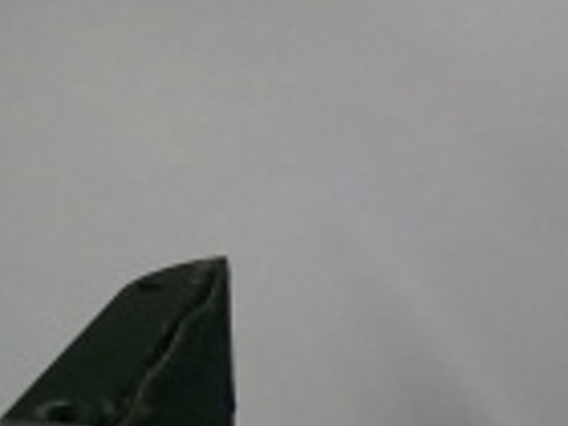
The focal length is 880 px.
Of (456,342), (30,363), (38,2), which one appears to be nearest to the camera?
(456,342)

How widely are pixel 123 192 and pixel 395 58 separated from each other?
0.078m

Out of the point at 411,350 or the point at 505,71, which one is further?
the point at 505,71

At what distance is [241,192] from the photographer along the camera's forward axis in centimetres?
21.8

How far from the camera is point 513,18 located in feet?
0.764

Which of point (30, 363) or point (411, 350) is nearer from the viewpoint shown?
point (411, 350)

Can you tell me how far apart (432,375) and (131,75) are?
0.124m

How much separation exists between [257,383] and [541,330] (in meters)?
0.061

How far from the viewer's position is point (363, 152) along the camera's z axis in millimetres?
217

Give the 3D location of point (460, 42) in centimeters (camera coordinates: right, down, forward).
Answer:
(4.7, -4.5, 23.2)

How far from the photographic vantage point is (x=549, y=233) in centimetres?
19.2

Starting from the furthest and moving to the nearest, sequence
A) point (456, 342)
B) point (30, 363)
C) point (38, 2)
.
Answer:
1. point (38, 2)
2. point (30, 363)
3. point (456, 342)

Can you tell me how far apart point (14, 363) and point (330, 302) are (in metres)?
0.072

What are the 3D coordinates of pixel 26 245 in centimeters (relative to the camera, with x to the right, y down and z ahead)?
(-6.1, 0.8, 22.4)

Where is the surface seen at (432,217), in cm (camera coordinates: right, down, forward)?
(3.5, 0.1, 20.2)

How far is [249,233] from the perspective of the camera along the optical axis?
21.1 centimetres

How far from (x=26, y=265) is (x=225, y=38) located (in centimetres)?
8.2

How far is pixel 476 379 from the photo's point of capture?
0.577ft

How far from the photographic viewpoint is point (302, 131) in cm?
22.6

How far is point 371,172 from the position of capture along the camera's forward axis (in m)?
0.213

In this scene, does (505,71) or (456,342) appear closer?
(456,342)

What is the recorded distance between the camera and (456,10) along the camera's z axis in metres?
0.239

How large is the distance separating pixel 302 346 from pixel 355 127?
0.201 feet
